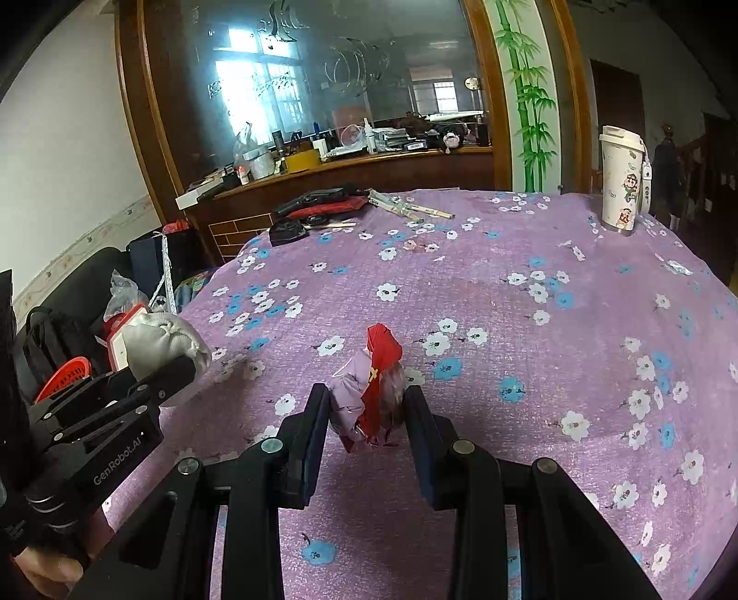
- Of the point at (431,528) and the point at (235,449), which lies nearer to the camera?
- the point at (431,528)
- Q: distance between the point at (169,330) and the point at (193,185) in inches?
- 44.1 inches
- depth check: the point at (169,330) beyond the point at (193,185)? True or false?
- false
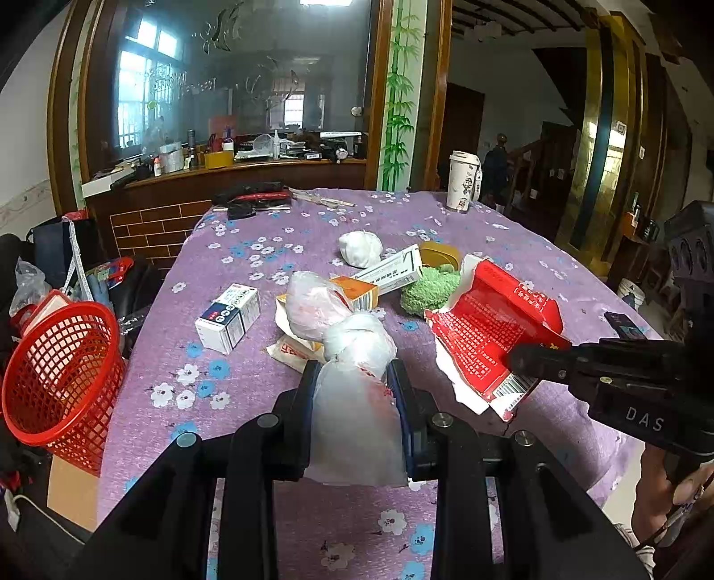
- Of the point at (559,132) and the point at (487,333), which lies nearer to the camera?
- the point at (487,333)
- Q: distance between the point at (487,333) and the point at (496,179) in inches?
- 129.0 inches
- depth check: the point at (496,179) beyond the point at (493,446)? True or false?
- true
